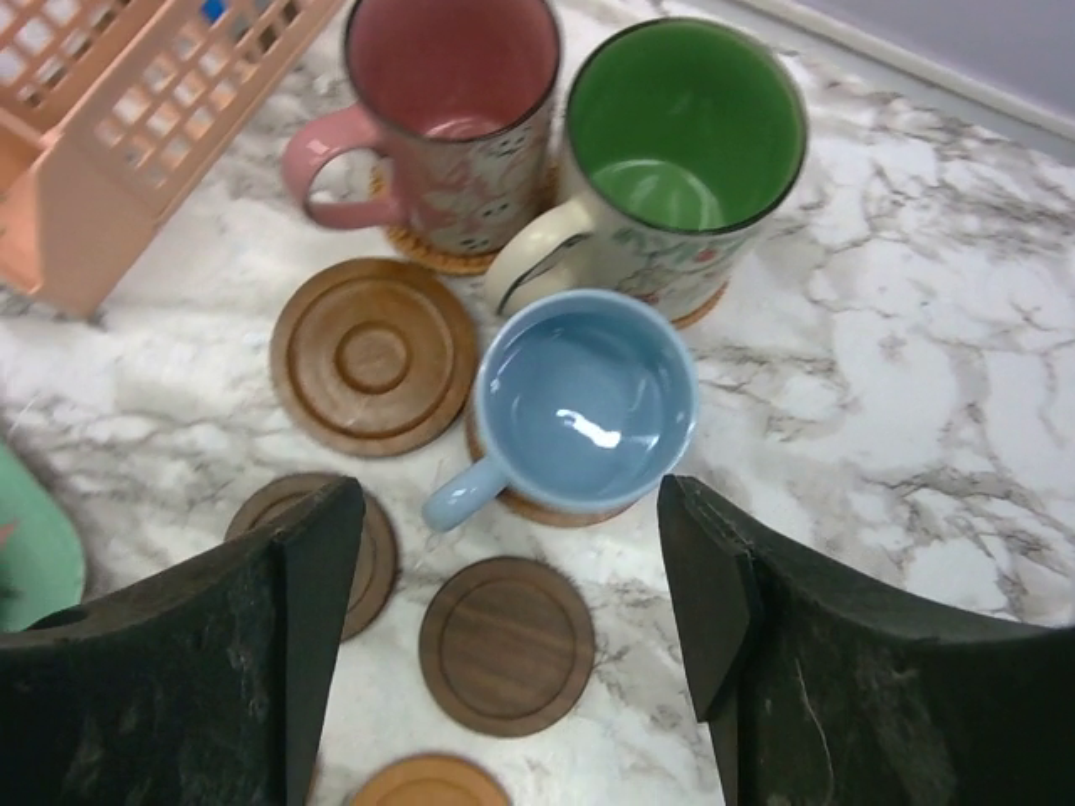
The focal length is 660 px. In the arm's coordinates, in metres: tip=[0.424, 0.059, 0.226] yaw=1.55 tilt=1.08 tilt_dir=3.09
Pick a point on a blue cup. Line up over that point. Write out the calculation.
Blue cup: at (583, 402)
Spot straight below the gripper: (500, 519)
Offset right in the picture ≈ 0.044 m
Offset up in the picture ≈ 0.060 m
Picture right, in the arm's axes = (cos(yaw), sin(yaw)) = (cos(1.55), sin(1.55)) = (0.021, 1.000)
Picture up, in the arm's axes = (-sin(yaw), cos(yaw)) = (-1.000, 0.021)
Move = offset right * picture right + offset up * picture up = 0.044 * (0.021, 1.000) + 0.060 * (-1.000, 0.021) = (-0.059, 0.045) m
Goal = tip + move = (0.424, 0.059) + (-0.059, 0.045) = (0.365, 0.104) m
Length of the move = sqrt((-0.059)^2 + 0.045^2) = 0.074 m
Lined up already (within 0.02 m)? 0.074 >= 0.02, so no
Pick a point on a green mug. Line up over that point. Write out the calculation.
Green mug: at (684, 126)
Spot straight below the gripper: (500, 519)
Offset right in the picture ≈ 0.091 m
Offset up in the picture ≈ 0.192 m
Picture right, in the arm's axes = (cos(yaw), sin(yaw)) = (cos(1.55), sin(1.55)) = (0.021, 1.000)
Picture up, in the arm's axes = (-sin(yaw), cos(yaw)) = (-1.000, 0.021)
Move = offset right * picture right + offset up * picture up = 0.091 * (0.021, 1.000) + 0.192 * (-1.000, 0.021) = (-0.190, 0.095) m
Goal = tip + move = (0.424, 0.059) + (-0.190, 0.095) = (0.234, 0.154) m
Length of the move = sqrt((-0.190)^2 + 0.095^2) = 0.212 m
Lined up already (within 0.02 m)? 0.212 >= 0.02, so no
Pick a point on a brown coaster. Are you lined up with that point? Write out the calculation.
Brown coaster: at (506, 638)
Spot straight below the gripper: (500, 519)
Offset right in the picture ≈ 0.003 m
Offset up in the picture ≈ -0.061 m
Picture right, in the arm's axes = (cos(yaw), sin(yaw)) = (cos(1.55), sin(1.55)) = (0.021, 1.000)
Picture up, in the arm's axes = (-sin(yaw), cos(yaw)) = (-1.000, 0.021)
Move = offset right * picture right + offset up * picture up = 0.003 * (0.021, 1.000) + (-0.061) * (-1.000, 0.021) = (0.061, 0.002) m
Goal = tip + move = (0.424, 0.059) + (0.061, 0.002) = (0.485, 0.061) m
Length of the move = sqrt(0.061^2 + 0.002^2) = 0.061 m
Lined up (within 0.02 m)? 0.061 >= 0.02, so no
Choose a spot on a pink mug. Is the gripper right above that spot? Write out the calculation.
Pink mug: at (454, 76)
Spot straight below the gripper: (500, 519)
Offset right in the picture ≈ -0.024 m
Offset up in the picture ≈ 0.207 m
Picture right, in the arm's axes = (cos(yaw), sin(yaw)) = (cos(1.55), sin(1.55)) = (0.021, 1.000)
Picture up, in the arm's axes = (-sin(yaw), cos(yaw)) = (-1.000, 0.021)
Move = offset right * picture right + offset up * picture up = -0.024 * (0.021, 1.000) + 0.207 * (-1.000, 0.021) = (-0.208, -0.020) m
Goal = tip + move = (0.424, 0.059) + (-0.208, -0.020) = (0.216, 0.039) m
Length of the move = sqrt((-0.208)^2 + (-0.020)^2) = 0.209 m
Lined up (within 0.02 m)? 0.209 >= 0.02, so no
